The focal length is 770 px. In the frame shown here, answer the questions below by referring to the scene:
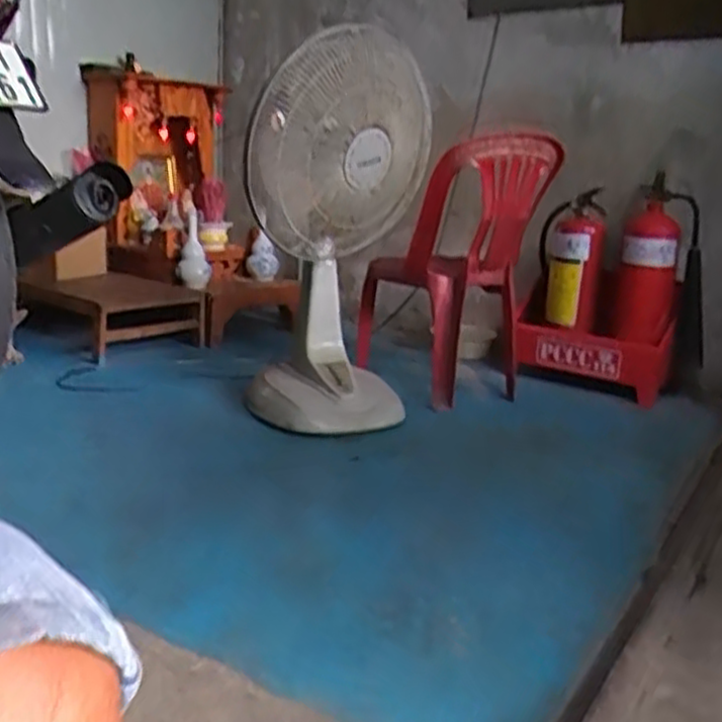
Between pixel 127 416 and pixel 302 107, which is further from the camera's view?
pixel 127 416

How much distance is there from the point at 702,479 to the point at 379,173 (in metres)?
0.849

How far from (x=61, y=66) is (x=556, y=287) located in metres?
1.348

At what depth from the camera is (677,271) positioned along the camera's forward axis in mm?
1643

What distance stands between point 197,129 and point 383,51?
3.279 feet

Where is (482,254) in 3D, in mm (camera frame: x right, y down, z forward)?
(252, -220, 1582)

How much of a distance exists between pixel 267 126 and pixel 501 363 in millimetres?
1020

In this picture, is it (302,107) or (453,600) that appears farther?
(302,107)

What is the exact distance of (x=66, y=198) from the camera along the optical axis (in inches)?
49.19

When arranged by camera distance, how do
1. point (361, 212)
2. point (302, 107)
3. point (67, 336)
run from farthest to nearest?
1. point (67, 336)
2. point (361, 212)
3. point (302, 107)

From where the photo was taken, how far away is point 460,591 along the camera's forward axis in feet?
3.402

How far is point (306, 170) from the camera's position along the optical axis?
127.1 cm

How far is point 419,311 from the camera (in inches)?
84.92

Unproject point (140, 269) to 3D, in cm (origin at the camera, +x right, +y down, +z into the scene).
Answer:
(-57.6, -23.9, 199.6)

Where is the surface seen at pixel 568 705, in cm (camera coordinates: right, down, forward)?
(21.0, 34.8, 77.3)

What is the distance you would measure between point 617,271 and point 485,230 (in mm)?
364

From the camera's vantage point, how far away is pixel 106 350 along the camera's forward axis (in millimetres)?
1765

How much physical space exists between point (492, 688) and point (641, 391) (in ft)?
3.704

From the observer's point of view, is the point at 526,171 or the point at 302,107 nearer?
the point at 302,107

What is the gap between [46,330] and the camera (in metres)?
1.890

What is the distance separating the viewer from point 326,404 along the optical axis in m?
1.523

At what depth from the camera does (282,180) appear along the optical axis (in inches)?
48.53

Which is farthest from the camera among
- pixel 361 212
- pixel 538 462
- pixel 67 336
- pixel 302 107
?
pixel 67 336
